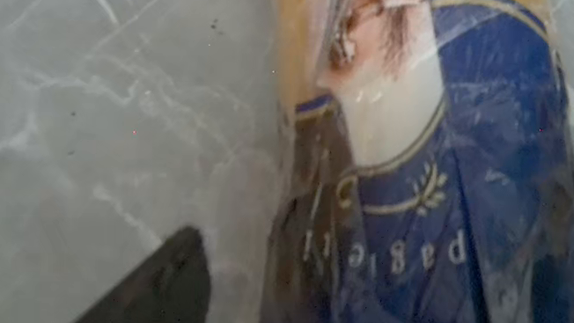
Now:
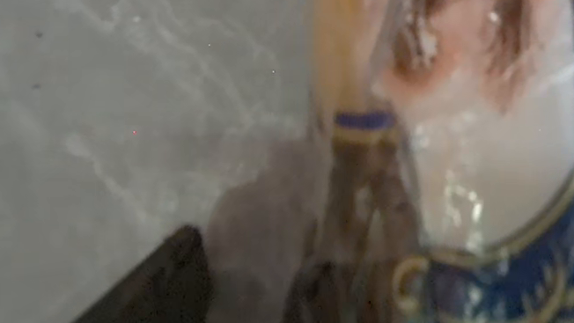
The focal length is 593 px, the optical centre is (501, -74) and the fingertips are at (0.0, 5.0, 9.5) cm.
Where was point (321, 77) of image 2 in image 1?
[285, 88]
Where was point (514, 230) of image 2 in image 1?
[406, 148]
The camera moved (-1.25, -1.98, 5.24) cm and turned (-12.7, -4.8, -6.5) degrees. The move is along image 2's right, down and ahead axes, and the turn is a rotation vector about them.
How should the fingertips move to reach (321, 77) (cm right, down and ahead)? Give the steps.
Same point in image 1: (285, 88)
Lens distortion: small
Without the rotation = (285, 88) rotated by (12.7, 4.8, 6.5) degrees = (337, -71)
Parallax in y = -71 − 77 = -148 px
Pixels from centre = -71 − (-74) = 3 px
Depth = (focal length × move down − pixels from centre × move ahead) / parallax = (593 × (-1.98) − 3 × 5.24) / (-148) = (-1174.14 − 15.72) / (-148) = -1189.86 / (-148) = 8.0 cm
Right of the camera ≈ -2.4 cm
Down from the camera ≈ 1.9 cm
Offset = (right, down, depth) − fingertips = (-2.4, 1.9, 8.0) − (0.0, 5.0, 9.5) = (-2.4, -3.1, -1.5) cm
Would the fingertips close on that exact spot? no
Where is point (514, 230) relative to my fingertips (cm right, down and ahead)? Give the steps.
Same point in image 1: (406, 148)
Lens distortion: small
Without the rotation = (406, 148) rotated by (12.7, 4.8, 6.5) degrees = (444, -2)
Parallax in y = -2 − 230 = -232 px
Pixels from centre = -2 − (-74) = 72 px
Depth = (focal length × move down − pixels from centre × move ahead) / parallax = (593 × (-1.98) − 72 × 5.24) / (-232) = (-1174.14 − 377.28) / (-232) = -1551.42 / (-232) = 6.7 cm
Right of the camera ≈ 0.2 cm
Down from the camera ≈ 3.2 cm
Offset = (right, down, depth) − fingertips = (0.2, 3.2, 6.7) − (0.0, 5.0, 9.5) = (0.2, -1.8, -2.8) cm
Would the fingertips close on that exact spot? no
